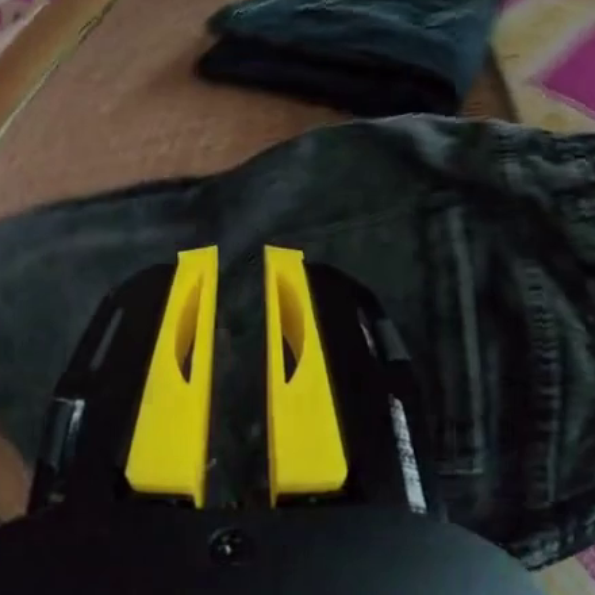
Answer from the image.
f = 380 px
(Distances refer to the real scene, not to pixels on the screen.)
I'm wondering how far pixel [410, 126] is from pixel [444, 181]. No need to be exact. Tell me briefly.
Straight line: 5 centimeters.
how far away is pixel [31, 269] from pixel [66, 12]
No need to be exact. Tell me briefly.
They're about 148 centimeters apart.
Are the camera and pixel [31, 269] less than 30 centimeters apart? Answer yes or no.
no
Can you tell me which is farther away, pixel [410, 126] or pixel [15, 472]? Tell me briefly.
Pixel [15, 472], it's more distant.
